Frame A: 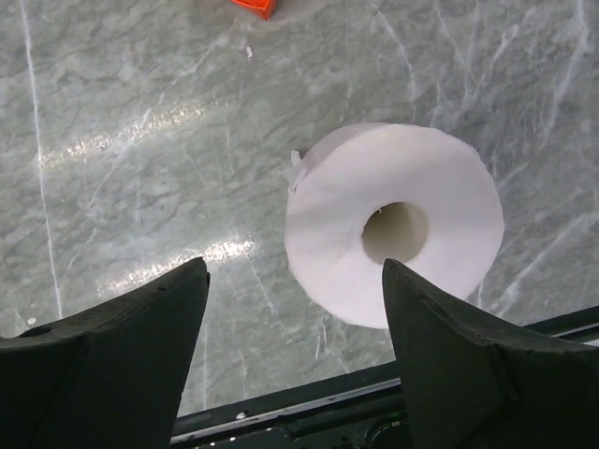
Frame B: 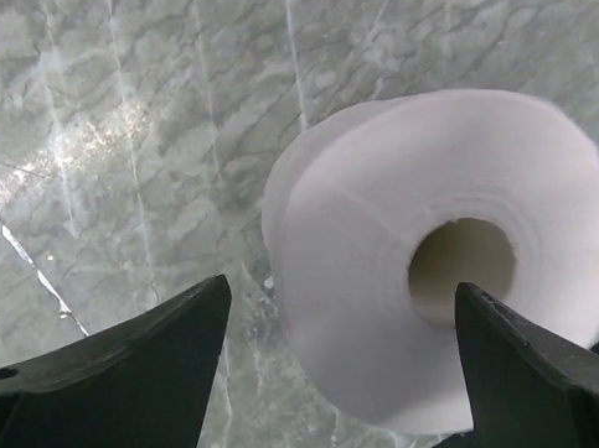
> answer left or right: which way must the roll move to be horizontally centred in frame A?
Left.
